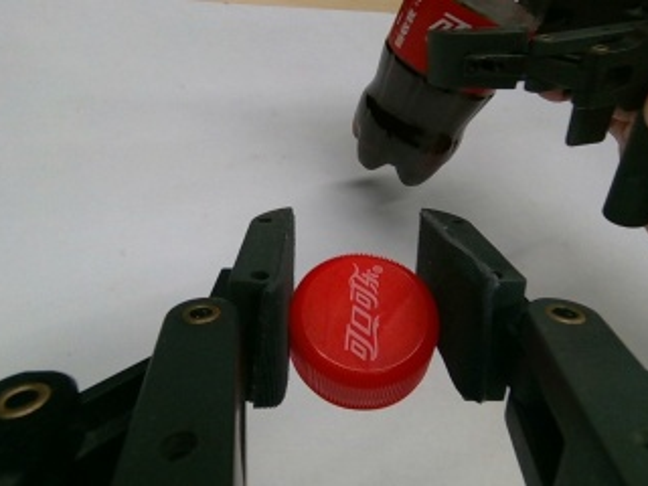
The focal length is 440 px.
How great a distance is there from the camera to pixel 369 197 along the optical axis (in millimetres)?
277

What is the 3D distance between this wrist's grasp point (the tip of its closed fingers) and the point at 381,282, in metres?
0.017

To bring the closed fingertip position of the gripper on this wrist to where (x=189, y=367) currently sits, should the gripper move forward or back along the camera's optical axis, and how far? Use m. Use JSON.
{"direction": "back", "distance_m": 0.051}

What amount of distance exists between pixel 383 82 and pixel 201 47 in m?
0.138

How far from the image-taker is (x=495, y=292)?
7.8 centimetres

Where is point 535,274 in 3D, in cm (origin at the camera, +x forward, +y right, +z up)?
(29.6, 14.3, -2.1)

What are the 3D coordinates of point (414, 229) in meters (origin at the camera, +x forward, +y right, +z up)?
(0.275, 0.056, 0.008)

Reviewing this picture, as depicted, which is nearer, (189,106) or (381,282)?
(381,282)

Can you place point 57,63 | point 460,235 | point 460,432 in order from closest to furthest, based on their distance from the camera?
1. point 460,235
2. point 460,432
3. point 57,63

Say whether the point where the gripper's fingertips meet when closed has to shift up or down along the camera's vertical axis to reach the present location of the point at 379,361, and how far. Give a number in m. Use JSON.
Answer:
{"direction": "down", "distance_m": 0.021}

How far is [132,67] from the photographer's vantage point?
0.261 meters

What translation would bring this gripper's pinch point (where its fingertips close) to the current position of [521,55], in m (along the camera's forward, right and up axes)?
(0.055, 0.065, 0.074)

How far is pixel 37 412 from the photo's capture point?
0.184 feet

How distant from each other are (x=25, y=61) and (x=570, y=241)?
375 millimetres

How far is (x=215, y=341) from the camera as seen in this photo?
0.218ft

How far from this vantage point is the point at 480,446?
20.7 cm

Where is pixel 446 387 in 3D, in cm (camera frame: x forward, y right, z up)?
(21.9, 6.1, -7.3)

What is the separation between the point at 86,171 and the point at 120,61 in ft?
0.287

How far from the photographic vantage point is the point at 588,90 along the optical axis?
0.155 metres

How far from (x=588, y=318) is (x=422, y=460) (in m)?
0.147

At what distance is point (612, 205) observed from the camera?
21.0cm

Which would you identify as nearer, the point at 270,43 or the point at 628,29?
the point at 628,29

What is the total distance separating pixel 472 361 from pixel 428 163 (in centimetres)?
18.5

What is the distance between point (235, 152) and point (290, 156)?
34 millimetres

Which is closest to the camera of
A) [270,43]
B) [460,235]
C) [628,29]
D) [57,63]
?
[460,235]

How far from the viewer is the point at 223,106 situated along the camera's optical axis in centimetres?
27.2

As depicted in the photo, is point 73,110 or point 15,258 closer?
point 15,258
